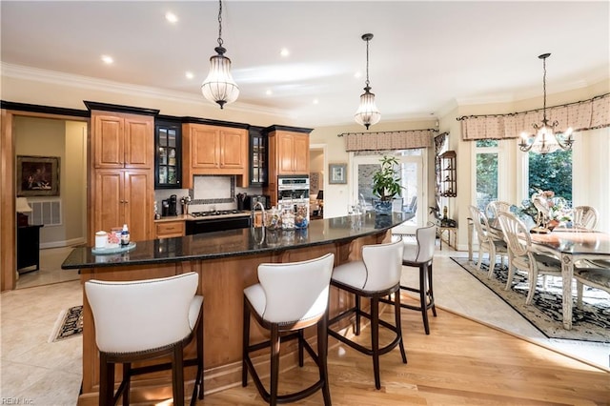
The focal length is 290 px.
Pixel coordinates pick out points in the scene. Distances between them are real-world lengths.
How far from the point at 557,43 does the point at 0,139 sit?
23.1 ft

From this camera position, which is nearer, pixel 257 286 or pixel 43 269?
pixel 257 286

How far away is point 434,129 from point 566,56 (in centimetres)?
311

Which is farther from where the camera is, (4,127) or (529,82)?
(529,82)

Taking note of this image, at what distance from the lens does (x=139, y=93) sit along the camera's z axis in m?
4.79

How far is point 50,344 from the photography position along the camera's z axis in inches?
102

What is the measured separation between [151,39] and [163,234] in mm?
2620

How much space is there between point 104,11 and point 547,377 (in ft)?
15.9

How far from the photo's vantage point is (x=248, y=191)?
18.8ft

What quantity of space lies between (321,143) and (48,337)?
646cm

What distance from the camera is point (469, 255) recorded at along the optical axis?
515 centimetres

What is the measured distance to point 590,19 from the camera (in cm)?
298

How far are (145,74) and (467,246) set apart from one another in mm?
6404

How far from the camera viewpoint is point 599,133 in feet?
14.3

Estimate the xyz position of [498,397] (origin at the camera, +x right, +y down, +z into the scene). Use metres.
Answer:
(1.28, 1.28, 1.90)

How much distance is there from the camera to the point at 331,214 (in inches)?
303

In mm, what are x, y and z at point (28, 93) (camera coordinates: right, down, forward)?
(-3901, -1537, 4074)

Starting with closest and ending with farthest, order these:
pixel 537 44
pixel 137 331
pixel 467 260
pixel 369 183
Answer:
pixel 137 331, pixel 537 44, pixel 467 260, pixel 369 183

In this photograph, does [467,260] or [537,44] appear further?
[467,260]

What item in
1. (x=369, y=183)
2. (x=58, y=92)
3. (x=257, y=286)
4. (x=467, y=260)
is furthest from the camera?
(x=369, y=183)

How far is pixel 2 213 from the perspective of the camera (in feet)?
12.6

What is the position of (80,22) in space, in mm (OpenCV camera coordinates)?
(-2280, -1835, 2938)

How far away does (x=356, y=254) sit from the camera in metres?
2.79
